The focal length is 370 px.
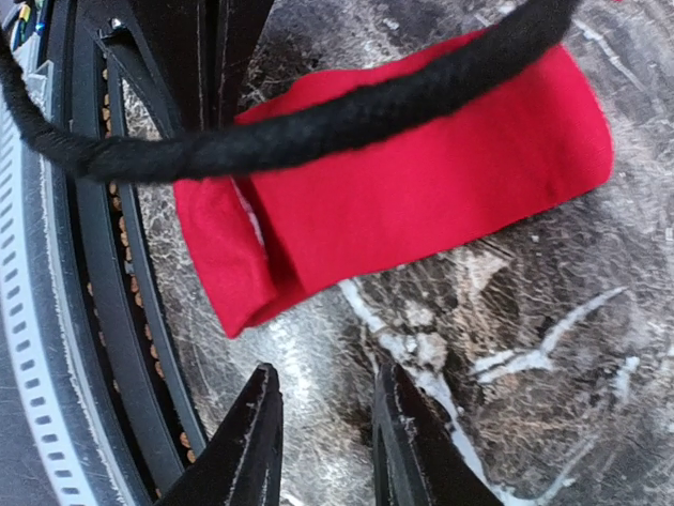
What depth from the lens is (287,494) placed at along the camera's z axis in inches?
4.95

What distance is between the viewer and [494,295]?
4.87 inches

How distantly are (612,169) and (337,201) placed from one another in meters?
0.116

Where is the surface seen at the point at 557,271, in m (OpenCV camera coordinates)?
(0.083, 0.007, 0.121)

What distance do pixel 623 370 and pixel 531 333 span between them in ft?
0.158

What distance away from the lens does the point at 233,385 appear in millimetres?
134

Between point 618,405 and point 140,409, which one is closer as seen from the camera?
point 618,405

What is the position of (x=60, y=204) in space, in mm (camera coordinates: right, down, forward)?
(-150, -27, 159)

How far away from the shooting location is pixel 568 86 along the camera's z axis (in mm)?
121

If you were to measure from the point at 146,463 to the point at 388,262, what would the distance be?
0.472 ft

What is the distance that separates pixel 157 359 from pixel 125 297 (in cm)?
3.3

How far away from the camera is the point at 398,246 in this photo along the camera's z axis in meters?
0.129

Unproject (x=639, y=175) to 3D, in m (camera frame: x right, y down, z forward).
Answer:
(0.130, -0.033, 0.118)

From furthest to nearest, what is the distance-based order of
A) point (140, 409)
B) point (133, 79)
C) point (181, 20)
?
point (140, 409), point (133, 79), point (181, 20)

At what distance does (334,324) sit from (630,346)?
122 millimetres

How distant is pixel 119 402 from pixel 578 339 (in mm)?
200

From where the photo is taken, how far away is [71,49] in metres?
0.177

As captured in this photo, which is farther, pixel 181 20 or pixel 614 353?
pixel 614 353

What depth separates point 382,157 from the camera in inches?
5.10

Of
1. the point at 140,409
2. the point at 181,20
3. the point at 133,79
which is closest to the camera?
the point at 181,20

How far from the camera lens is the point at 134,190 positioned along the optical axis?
15.2 centimetres

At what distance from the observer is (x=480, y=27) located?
0.136 metres

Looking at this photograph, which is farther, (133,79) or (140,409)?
(140,409)
